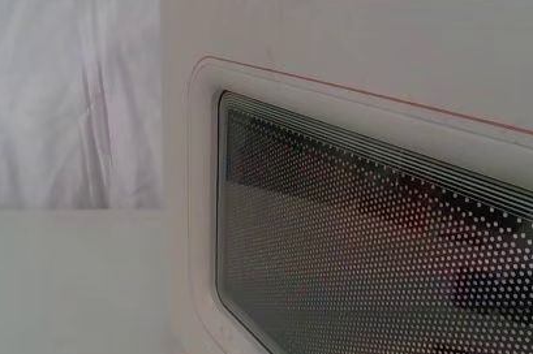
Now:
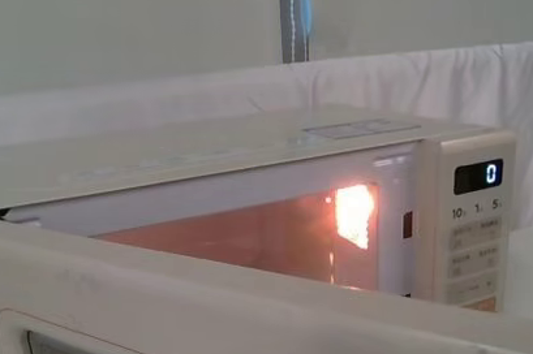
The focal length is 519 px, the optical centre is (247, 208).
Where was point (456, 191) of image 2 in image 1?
out of view
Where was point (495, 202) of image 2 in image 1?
out of view
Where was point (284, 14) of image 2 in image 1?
out of view
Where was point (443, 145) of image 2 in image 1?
out of view
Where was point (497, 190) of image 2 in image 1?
out of view
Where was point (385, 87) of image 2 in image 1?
out of view
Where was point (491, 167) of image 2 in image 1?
out of view
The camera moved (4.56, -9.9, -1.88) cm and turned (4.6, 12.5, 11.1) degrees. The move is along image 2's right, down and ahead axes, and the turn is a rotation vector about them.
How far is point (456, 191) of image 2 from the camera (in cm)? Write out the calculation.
Same point in image 1: out of view, so can't triangulate
Depth by eye ≈ 41.7 cm
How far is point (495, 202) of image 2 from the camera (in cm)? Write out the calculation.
Same point in image 1: out of view, so can't triangulate
Depth by eye ≈ 43.6 cm
